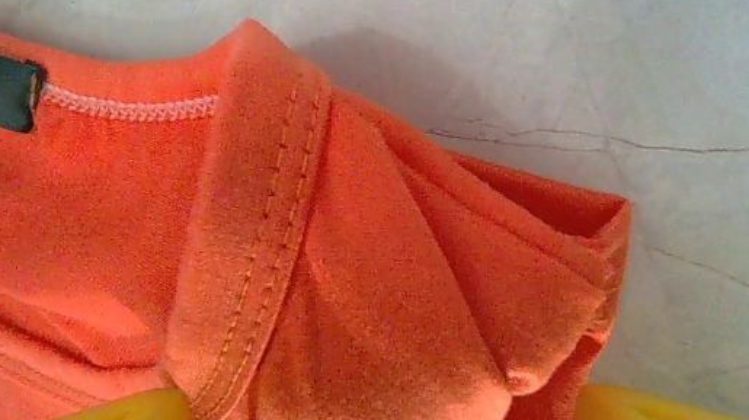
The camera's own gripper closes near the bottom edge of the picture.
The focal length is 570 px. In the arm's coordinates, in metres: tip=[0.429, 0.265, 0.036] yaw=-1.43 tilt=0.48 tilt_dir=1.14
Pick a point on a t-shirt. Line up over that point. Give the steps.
T-shirt: pixel (375, 308)
Where the gripper would land: (380, 416)
Gap right in the image ≈ 0.000 m
Gap up in the image ≈ 0.019 m
Image right, in the arm's axes = (cos(yaw), sin(yaw)) = (cos(-1.43), sin(-1.43)) = (0.140, -0.990)
Image up, in the arm's axes = (-sin(yaw), cos(yaw)) = (0.990, 0.140)
Move = gap right × image right + gap up × image up = 0.000 × (0.140, -0.990) + 0.019 × (0.990, 0.140) = (0.019, 0.003) m
Goal = tip + move = (0.429, 0.265) + (0.019, 0.003) = (0.448, 0.268) m
Distance to move = √(0.019² + 0.003²) = 0.019 m
Already lined up (within 0.02 m)? 0.019 < 0.02, so yes
